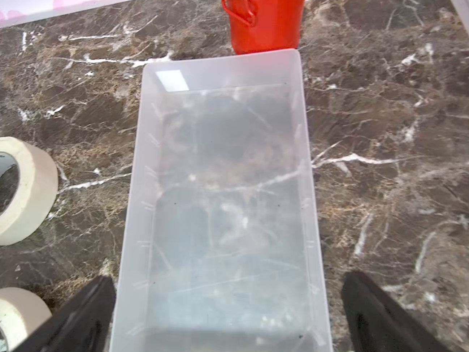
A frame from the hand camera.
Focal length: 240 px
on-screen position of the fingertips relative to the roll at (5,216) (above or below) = below
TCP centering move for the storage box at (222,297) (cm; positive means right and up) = [0, -14]
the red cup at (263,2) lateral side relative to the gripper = right
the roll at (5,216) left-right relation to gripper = left
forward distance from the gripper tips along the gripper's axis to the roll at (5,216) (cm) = 14
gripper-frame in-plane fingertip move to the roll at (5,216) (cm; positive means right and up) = [-24, -9]
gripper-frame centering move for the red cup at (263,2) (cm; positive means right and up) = [4, 10]
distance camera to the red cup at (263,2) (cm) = 24
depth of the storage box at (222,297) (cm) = 24
